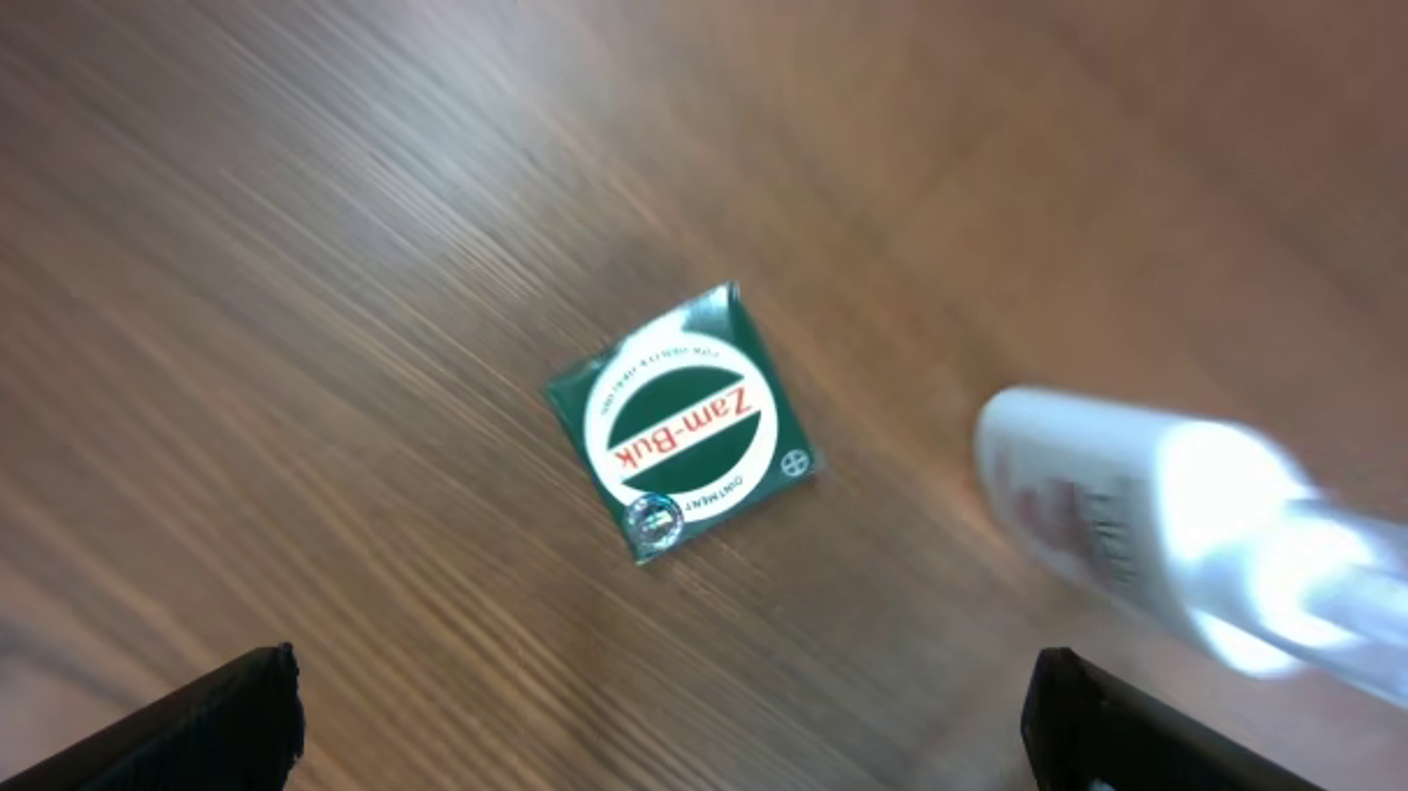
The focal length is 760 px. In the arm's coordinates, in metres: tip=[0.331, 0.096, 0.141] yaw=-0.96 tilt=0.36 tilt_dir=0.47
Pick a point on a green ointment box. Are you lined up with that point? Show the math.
Green ointment box: pixel (673, 409)
Where the gripper would land: (645, 487)
Error right in the picture ≈ 0.008 m
Error up in the picture ≈ 0.024 m
Picture right, in the arm's axes = (cos(yaw), sin(yaw)) = (cos(-0.96), sin(-0.96)) = (0.574, -0.819)
Picture up, in the arm's axes = (-sin(yaw), cos(yaw)) = (0.819, 0.574)
Move = error right × picture right + error up × picture up = 0.008 × (0.574, -0.819) + 0.024 × (0.819, 0.574) = (0.024, 0.007) m
Goal = tip + move = (0.331, 0.096) + (0.024, 0.007) = (0.355, 0.103) m
Distance to move = √(0.024² + 0.007²) = 0.025 m
Lined up (within 0.02 m)? 0.025 ≥ 0.02, so no
